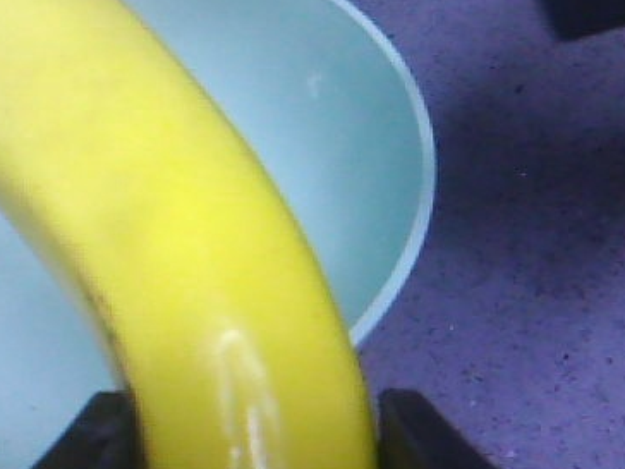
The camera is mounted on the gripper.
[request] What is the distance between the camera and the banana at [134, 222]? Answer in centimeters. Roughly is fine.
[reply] I'd estimate 12 cm.
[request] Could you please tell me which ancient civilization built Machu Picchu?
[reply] Machu Picchu was built by the Inca civilization.
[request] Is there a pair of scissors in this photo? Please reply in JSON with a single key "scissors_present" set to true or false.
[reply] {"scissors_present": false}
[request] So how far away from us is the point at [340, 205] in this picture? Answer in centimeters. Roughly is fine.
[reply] Its depth is about 27 cm.
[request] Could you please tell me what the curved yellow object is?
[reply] The curved yellow object is a banana.
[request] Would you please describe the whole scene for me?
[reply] A close-up view shows a yellow fruit in front of a pale blue-green, round-rimmed container. The container rests on a speckled purple surface, and dark, blurry shapes appear at the bottom and in the upper right corner.
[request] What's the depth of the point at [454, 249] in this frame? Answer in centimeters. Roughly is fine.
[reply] It's 34 cm away.
